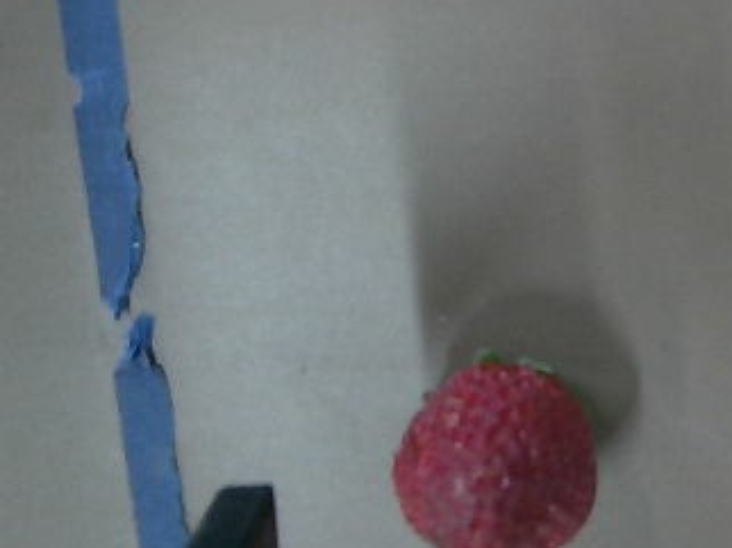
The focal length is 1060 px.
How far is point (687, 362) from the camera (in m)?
0.17
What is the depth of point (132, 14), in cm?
17.3
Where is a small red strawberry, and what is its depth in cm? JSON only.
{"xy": [496, 455], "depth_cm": 15.4}
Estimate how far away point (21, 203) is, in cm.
18.0
